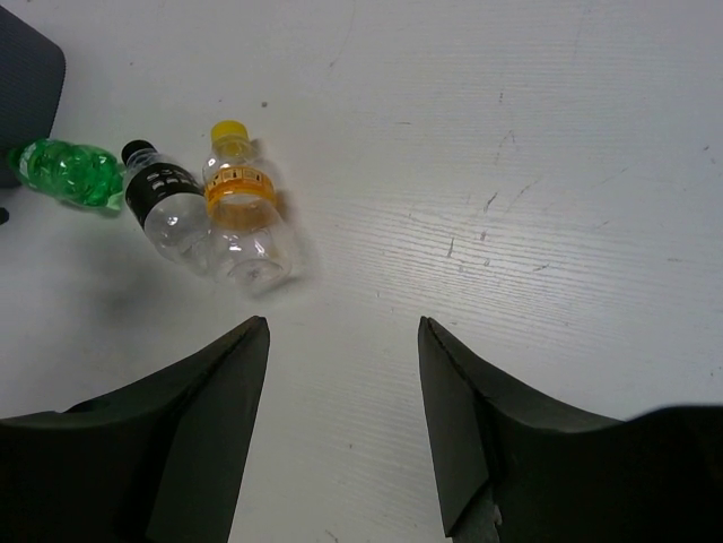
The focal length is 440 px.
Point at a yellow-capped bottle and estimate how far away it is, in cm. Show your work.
Position in the image: (250, 240)
Endpoints: (242, 124), (252, 290)
Size in pixels = √((252 - 242)² + (290 - 124)²) = 166 px
Actual size ≈ 14.6 cm
Distance = focal length × actual size / size in pixels = 440 × 14.6 / 166 = 38.7 cm
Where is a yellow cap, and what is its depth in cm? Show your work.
Position in the image: (224, 129)
Endpoints: (211, 131), (245, 129)
Size in pixels = √((245 - 211)² + (131 - 129)²) = 34 px
Actual size ≈ 2.9 cm
Distance = focal length × actual size / size in pixels = 440 × 2.9 / 34 = 37.5 cm
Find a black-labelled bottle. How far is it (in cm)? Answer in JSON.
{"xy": [164, 197], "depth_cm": 36.2}
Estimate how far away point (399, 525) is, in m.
0.306
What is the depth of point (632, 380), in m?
0.267
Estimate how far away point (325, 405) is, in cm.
34.1
